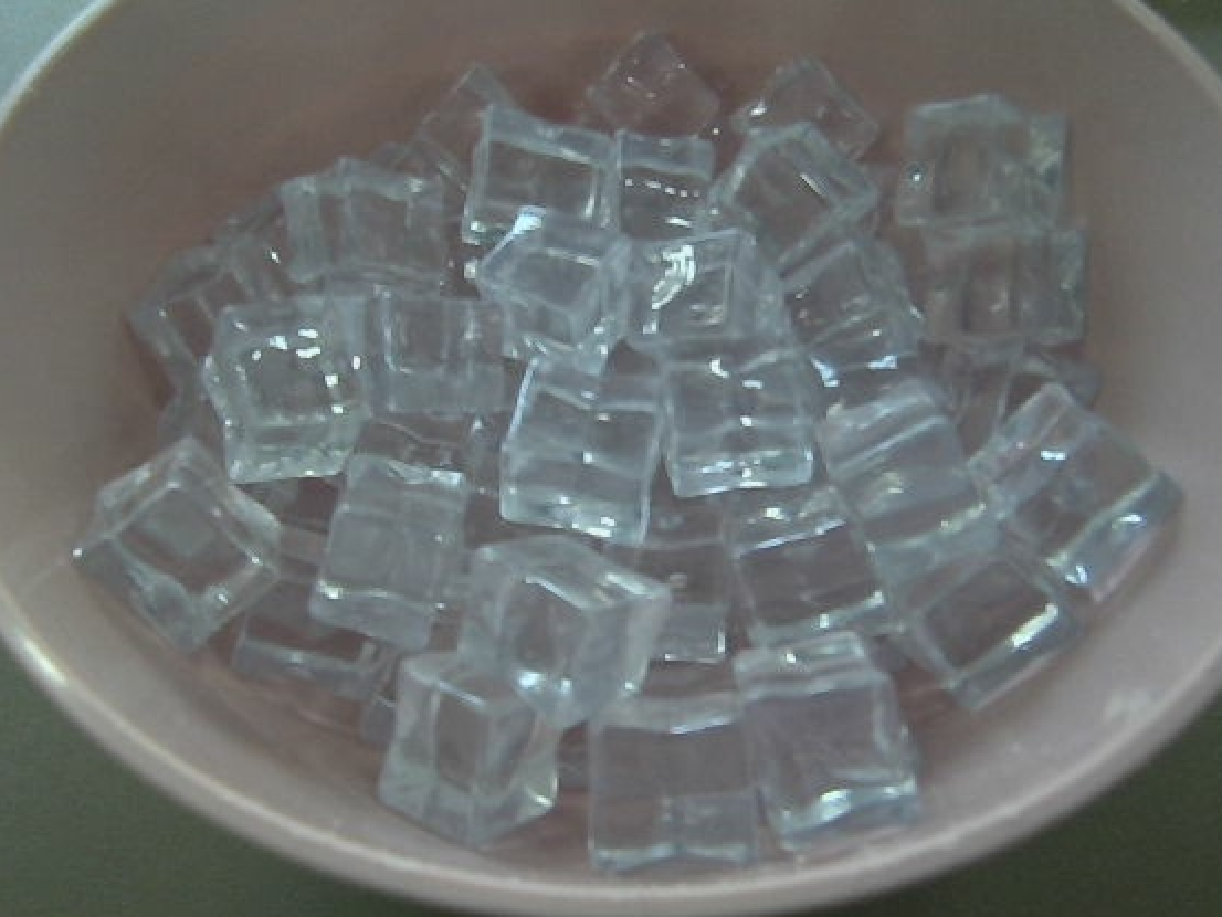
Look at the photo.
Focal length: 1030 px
The ice at pixel (175, 542): how wide, in centimetres?
3 cm
